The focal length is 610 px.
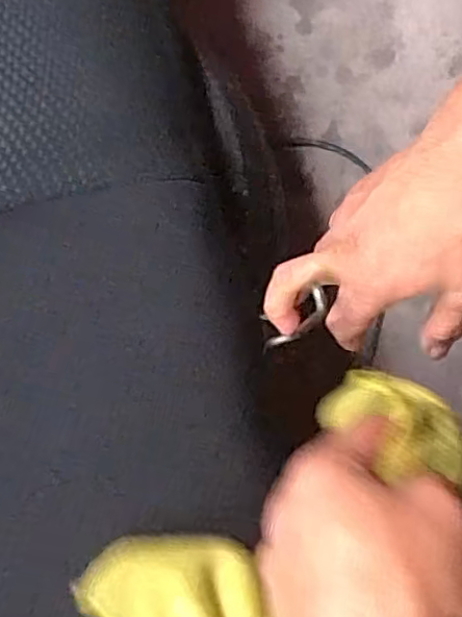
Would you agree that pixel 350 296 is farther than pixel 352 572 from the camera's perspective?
Yes

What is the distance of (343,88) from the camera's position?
63.6 centimetres

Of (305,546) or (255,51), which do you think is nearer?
(305,546)

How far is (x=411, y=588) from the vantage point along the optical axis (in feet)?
0.728

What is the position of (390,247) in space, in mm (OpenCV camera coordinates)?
(85, -33, 318)

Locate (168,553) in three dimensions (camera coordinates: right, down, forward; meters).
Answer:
(-0.029, 0.119, 0.332)

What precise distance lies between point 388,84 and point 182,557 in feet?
1.647

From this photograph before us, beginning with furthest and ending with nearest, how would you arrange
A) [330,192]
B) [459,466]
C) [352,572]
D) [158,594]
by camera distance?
[330,192] > [158,594] > [459,466] > [352,572]

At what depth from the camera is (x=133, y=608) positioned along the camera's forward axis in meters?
0.332

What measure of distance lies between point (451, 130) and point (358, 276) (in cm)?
9.3

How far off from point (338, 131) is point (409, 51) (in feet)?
0.394

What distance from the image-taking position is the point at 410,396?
316 millimetres

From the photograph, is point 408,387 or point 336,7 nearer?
point 408,387

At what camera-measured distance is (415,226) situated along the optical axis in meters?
0.308

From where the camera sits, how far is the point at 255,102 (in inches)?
25.18

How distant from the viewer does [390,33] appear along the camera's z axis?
0.622 m

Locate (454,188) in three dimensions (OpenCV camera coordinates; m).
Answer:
(0.112, -0.060, 0.292)

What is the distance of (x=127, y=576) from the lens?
0.330 meters

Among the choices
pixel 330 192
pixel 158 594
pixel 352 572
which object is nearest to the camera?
pixel 352 572

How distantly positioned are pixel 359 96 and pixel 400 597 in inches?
20.89

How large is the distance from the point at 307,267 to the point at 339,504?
0.144 m

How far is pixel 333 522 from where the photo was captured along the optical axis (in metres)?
0.244

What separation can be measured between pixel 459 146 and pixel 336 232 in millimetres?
91
